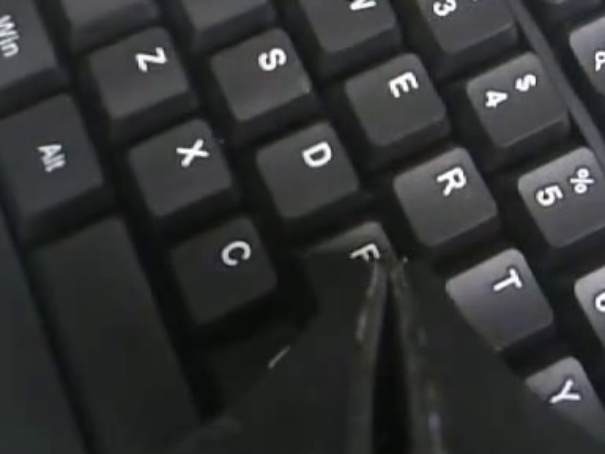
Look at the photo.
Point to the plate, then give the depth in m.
I'd need a view that shows the plate, and this one doesn't.

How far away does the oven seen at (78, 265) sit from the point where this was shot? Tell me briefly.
I don't see any oven in this image.

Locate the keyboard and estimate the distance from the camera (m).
(347, 33), 0.134m

